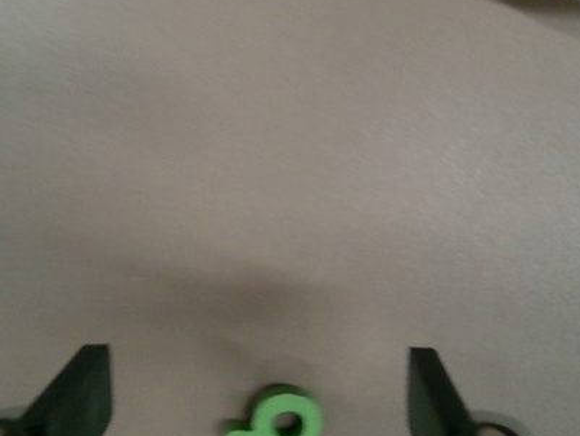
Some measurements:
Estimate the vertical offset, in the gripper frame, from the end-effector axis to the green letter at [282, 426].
Down: 1.3 inches.
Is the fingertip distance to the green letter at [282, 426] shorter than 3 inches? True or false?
True.
